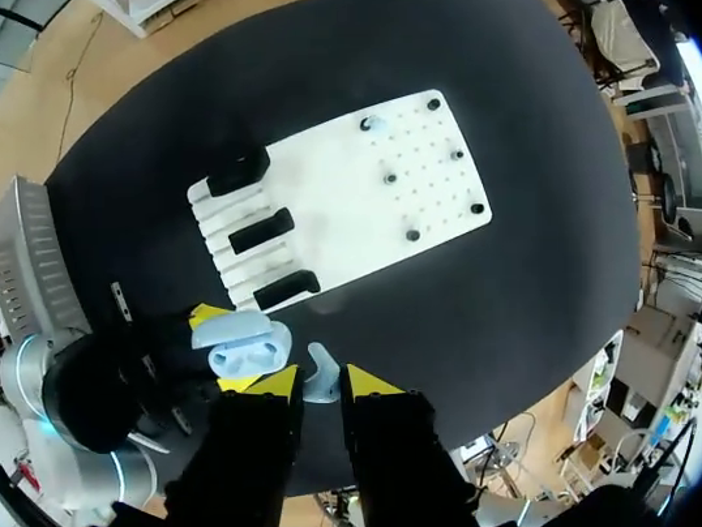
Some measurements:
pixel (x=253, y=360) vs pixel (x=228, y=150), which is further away pixel (x=228, y=150)
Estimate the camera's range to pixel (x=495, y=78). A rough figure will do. roughly 255mm
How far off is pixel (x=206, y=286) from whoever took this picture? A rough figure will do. roughly 272mm
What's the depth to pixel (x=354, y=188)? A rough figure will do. roughly 261mm
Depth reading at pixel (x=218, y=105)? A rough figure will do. roughly 241mm
